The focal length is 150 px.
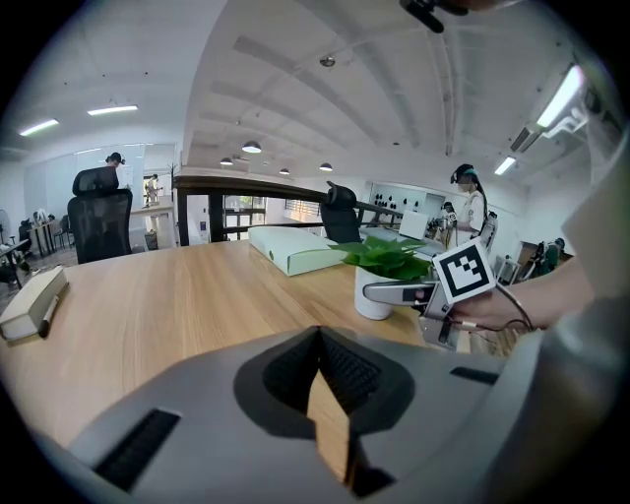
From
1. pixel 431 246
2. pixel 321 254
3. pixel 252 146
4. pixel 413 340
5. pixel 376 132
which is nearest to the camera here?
pixel 413 340

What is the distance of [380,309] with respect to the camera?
0.247m

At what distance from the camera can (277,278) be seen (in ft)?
1.189

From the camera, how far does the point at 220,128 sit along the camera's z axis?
349.8 cm

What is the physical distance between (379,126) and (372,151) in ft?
4.817

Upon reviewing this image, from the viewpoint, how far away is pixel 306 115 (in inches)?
136.49

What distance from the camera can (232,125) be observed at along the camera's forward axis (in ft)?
11.446

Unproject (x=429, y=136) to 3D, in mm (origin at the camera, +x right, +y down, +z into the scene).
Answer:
(3353, -3428, 2990)

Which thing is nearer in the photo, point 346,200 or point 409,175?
point 346,200

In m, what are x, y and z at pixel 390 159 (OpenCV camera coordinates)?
(2.786, -3.458, 4.598)

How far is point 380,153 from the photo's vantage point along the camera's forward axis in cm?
471.4

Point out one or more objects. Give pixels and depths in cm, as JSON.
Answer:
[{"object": "white pot", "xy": [372, 310], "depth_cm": 25.2}]

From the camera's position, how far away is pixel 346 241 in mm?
927

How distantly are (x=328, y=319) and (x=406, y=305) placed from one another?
133mm

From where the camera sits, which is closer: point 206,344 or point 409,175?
point 206,344

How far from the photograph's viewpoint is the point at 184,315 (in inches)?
7.60

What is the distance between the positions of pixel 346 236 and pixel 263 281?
2.263 feet

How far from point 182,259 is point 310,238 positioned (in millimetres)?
423
